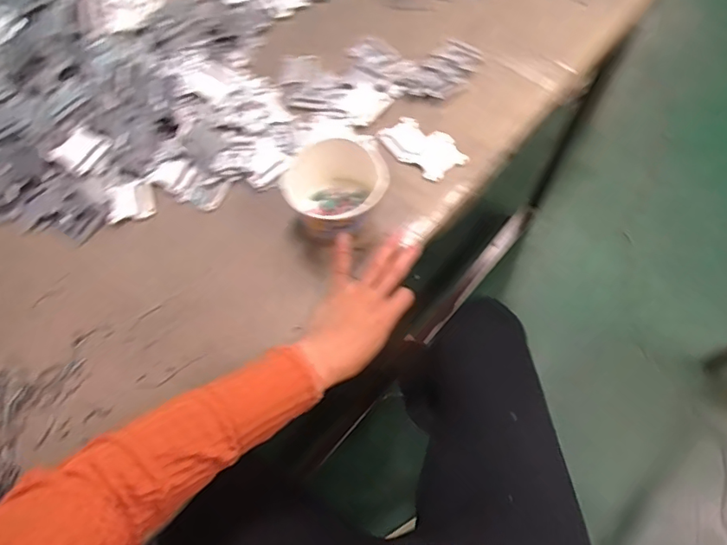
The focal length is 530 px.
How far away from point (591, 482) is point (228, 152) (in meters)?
1.066

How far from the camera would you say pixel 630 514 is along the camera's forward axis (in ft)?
3.862

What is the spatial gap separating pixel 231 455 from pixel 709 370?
1272 mm

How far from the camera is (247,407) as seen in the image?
433mm

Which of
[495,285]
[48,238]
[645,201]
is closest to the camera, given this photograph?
[48,238]

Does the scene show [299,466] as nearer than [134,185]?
No

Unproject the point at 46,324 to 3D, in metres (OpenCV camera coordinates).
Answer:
(-0.319, 0.053, 0.537)

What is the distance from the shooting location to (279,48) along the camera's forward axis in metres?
0.687

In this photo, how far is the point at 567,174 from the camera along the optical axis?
1.572 m

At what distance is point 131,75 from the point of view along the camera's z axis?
0.610 meters

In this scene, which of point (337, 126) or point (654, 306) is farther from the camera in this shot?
point (654, 306)

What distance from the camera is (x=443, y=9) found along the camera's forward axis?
0.717 metres

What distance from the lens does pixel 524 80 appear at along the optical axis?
2.144 feet

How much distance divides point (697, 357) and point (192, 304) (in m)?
1.230

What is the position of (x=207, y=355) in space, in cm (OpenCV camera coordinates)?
(-15.3, 8.1, 52.2)

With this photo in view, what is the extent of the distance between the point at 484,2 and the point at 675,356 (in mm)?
989

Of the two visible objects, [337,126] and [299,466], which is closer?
[337,126]

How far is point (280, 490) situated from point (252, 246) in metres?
0.659

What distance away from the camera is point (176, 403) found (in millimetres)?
423

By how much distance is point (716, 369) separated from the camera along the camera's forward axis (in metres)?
1.276

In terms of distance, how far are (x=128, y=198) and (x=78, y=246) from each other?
73 millimetres

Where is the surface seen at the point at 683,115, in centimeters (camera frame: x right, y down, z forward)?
(102.0, -50.1, 170.5)

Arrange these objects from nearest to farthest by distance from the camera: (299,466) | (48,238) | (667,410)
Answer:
(48,238), (299,466), (667,410)
